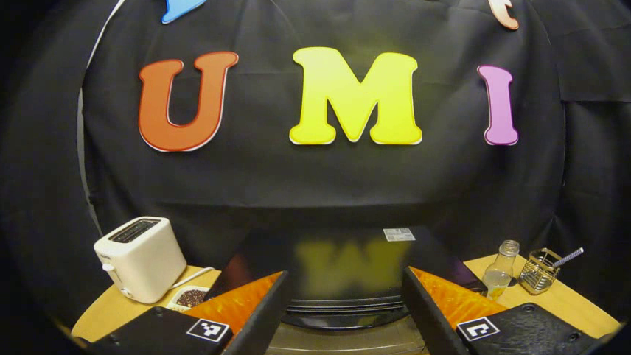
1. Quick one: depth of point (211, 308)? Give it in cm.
It's about 9 centimeters away.
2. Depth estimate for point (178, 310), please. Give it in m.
I'd estimate 0.33 meters.
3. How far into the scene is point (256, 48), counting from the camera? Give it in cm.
Approximately 51 centimeters.
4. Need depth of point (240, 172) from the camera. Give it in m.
That's 0.54 meters.
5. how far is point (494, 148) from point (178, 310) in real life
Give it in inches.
Looks like 35 inches.
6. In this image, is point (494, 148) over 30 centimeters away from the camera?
Yes
